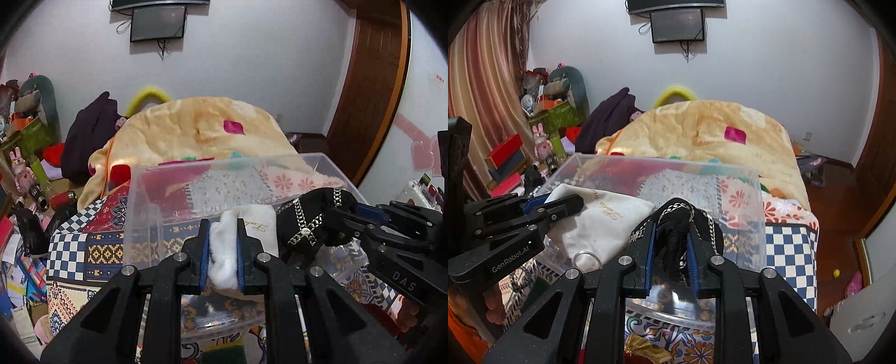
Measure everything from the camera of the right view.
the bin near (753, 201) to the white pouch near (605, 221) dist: 14.7 centimeters
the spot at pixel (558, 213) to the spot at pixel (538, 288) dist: 14.3 centimeters
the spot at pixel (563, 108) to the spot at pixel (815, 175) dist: 227.9 centimeters
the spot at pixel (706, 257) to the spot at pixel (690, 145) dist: 54.8 centimeters
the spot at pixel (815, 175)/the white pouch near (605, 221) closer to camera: The white pouch near (605, 221)
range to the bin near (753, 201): 15.5 centimeters
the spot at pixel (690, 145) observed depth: 59.3 centimeters
